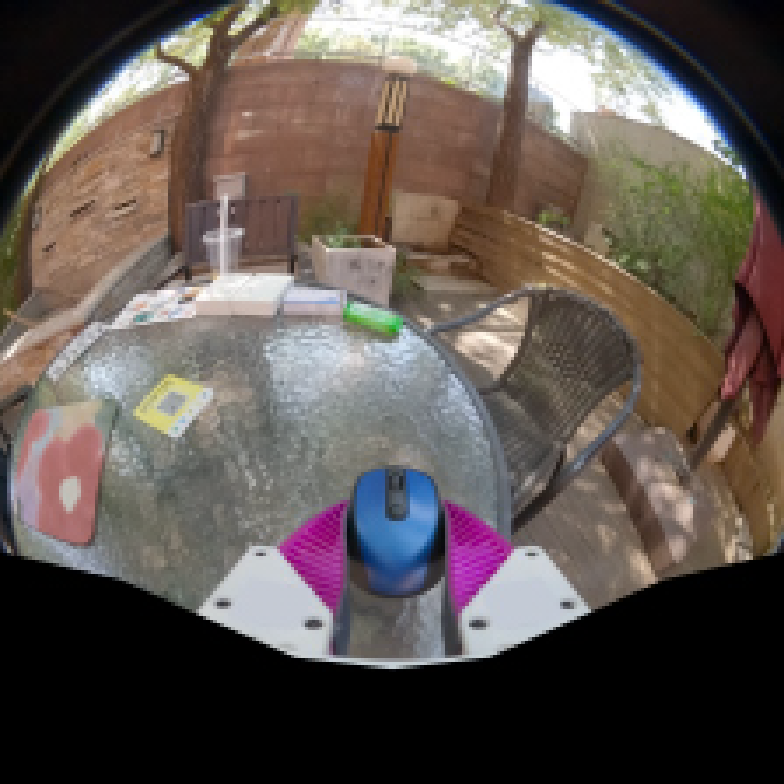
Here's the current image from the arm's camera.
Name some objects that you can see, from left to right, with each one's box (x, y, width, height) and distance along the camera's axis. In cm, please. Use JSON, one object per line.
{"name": "yellow QR code card", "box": [133, 374, 81, 64], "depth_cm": 28.9}
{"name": "brown wooden chair", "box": [182, 196, 116, 84], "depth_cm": 99.8}
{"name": "white book", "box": [196, 273, 98, 45], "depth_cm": 46.7}
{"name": "clear plastic cup", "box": [203, 228, 42, 48], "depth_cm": 47.3}
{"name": "white book", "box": [284, 287, 62, 28], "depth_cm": 47.3}
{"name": "white square planter", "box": [312, 234, 84, 74], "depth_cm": 168.9}
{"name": "green bottle", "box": [343, 301, 59, 35], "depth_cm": 46.3}
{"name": "gray wicker chair", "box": [427, 287, 213, 245], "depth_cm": 80.4}

